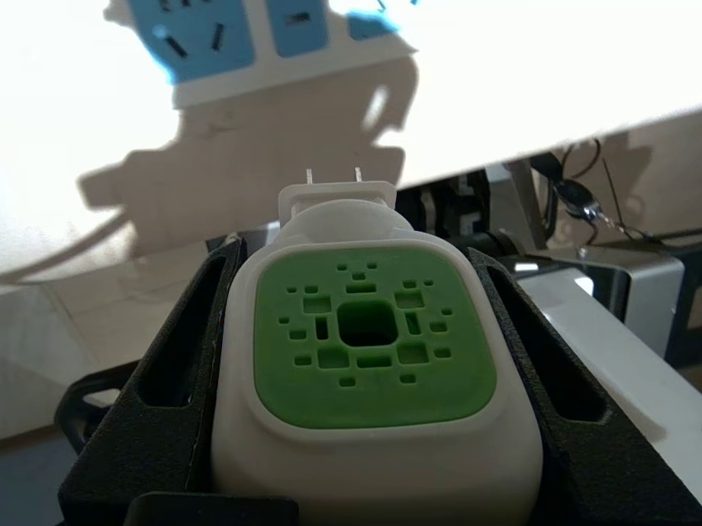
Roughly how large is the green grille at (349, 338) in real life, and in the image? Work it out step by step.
Physical span ≈ 3.6 cm
Edge pixels: (254, 342), (483, 333)
Span in the image = √((483 − 254)² + (342 − 333)²) = 229 px
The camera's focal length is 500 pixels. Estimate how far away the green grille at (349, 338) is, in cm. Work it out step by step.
Depth = focal length × physical span / span in the image = 500 × 3.6 / 229 = 7.9 cm
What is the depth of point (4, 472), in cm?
116.9
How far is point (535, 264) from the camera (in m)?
0.455
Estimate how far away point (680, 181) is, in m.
1.089
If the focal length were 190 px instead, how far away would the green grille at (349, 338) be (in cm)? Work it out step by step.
Depth = focal length × physical span / span in the image = 190 × 3.6 / 229 = 3.0 cm
